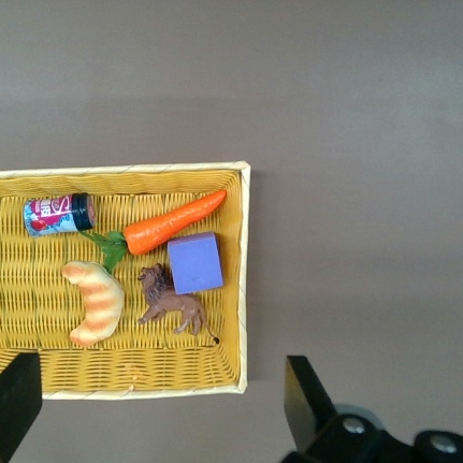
[request] Looking down the gripper's axis, how far ahead of the tips is the carrot near x=147, y=233? Answer in a sentence.
[reply] Depth-wise, along the approach, the carrot near x=147, y=233 lies in front of the fingers by 0.352 metres.
[request] Is the carrot near x=147, y=233 sitting left or right of the fingertips? Answer in a sentence.
[reply] The carrot near x=147, y=233 is positioned to the gripper's left.
